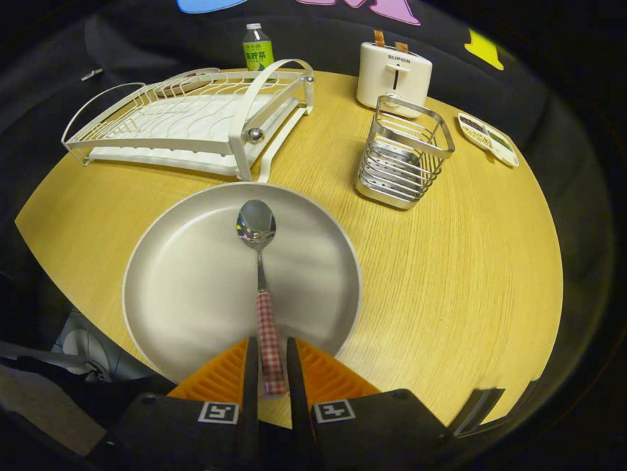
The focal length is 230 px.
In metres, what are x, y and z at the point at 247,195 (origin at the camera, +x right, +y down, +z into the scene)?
(-0.059, -0.043, 0.203)

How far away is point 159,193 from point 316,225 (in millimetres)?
193

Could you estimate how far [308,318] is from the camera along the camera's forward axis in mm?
160

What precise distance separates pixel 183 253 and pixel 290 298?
0.342 feet

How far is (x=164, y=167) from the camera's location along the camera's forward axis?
25.5 cm

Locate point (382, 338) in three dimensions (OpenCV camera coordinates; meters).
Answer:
(0.056, 0.087, 0.158)

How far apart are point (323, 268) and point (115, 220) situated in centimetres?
25.3

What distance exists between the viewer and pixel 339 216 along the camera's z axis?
0.218 meters

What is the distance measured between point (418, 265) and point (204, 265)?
18.5 centimetres

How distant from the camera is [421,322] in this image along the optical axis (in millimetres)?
164

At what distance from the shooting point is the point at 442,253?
20.0 centimetres

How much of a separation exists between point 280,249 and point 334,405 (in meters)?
0.145

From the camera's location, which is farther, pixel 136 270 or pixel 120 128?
pixel 120 128

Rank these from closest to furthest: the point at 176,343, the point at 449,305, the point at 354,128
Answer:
the point at 176,343 < the point at 449,305 < the point at 354,128

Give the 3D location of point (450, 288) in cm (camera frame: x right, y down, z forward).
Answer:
(12.6, 5.1, 18.0)

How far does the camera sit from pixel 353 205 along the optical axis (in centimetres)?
22.6

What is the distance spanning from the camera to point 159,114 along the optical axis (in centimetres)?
35.1

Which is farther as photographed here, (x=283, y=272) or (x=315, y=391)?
(x=283, y=272)

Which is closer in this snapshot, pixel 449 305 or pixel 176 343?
pixel 176 343

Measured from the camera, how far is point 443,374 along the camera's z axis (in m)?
0.137

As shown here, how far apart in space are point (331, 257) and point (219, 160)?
18.5 centimetres

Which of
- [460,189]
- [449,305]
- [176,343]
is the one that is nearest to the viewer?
[176,343]

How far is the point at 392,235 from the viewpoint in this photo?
0.208m
